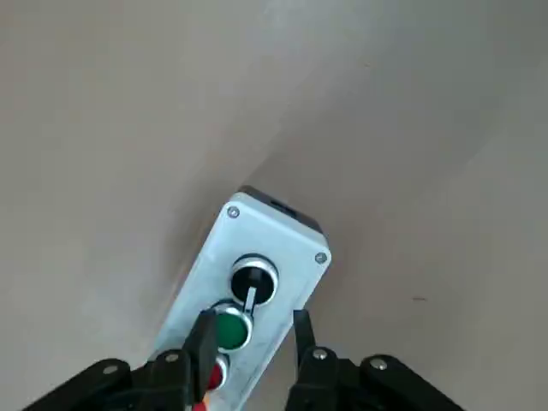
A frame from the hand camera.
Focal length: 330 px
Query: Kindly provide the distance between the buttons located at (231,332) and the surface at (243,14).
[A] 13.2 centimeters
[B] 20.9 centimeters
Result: [B]
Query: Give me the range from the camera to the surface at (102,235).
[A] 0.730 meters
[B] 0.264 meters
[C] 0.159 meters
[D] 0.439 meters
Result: [B]
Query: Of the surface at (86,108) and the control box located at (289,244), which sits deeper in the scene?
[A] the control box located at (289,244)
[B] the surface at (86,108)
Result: [B]
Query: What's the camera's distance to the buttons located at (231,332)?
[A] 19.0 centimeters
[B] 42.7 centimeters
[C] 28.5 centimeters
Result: [A]
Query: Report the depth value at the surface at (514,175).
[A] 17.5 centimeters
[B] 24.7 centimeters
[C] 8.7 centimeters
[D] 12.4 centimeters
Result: [B]
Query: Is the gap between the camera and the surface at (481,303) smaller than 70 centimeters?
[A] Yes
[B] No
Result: [A]
